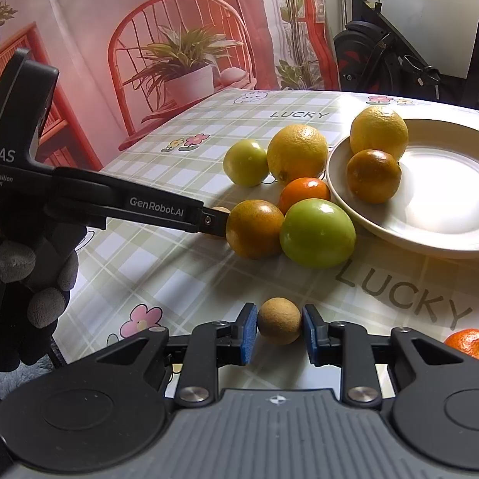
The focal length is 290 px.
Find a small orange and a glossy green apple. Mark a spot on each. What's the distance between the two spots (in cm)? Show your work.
Small orange: at (478, 343), depth ≈ 10.7 cm
Glossy green apple: at (317, 232), depth ≈ 17.4 cm
Offset in the image plane ≈ 9.0 cm
Depth offset = 17.4 − 10.7 = 6.7 cm
Distance = √(offset in the image plane² + depth offset²) = √(9.0² + 6.7²) = 11.2 cm
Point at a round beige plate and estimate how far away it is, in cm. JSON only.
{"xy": [467, 197], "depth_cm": 20.6}
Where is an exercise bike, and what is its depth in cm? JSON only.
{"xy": [377, 61], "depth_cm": 95.5}
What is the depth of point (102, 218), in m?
0.15
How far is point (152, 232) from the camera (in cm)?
27.4
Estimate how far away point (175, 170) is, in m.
0.36
